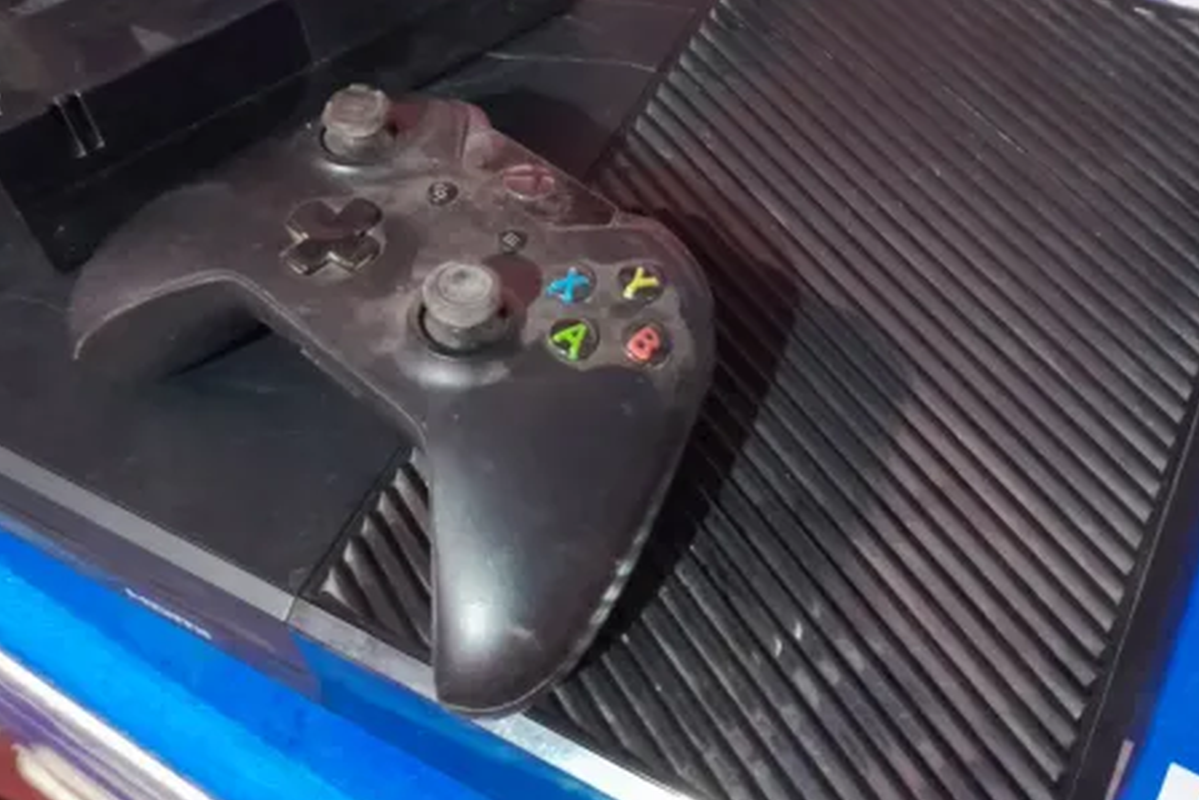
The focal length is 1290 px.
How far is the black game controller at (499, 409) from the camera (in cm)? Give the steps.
Endpoints: (125, 221), (586, 653)
Real size ≈ 14.3 cm
Size in pixels = √((586 − 125)² + (653 − 221)²) = 632 px
Depth = focal length × real size ÷ size in pixels = 1290 × 14.3 ÷ 632 = 29.2 cm
